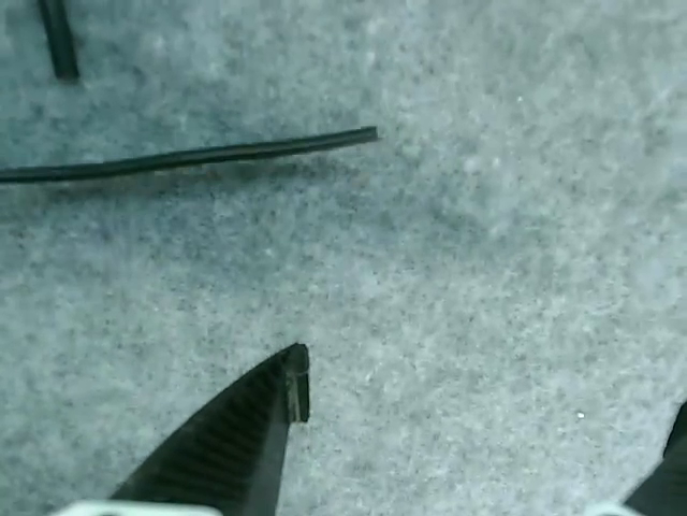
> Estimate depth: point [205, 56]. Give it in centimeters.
12.8 cm
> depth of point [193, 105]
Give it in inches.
5.1 in
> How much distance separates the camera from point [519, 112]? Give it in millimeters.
136 mm
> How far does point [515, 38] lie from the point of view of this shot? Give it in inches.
5.2 in
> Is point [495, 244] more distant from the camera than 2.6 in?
yes
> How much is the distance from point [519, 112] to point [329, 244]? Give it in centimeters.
6.5 cm
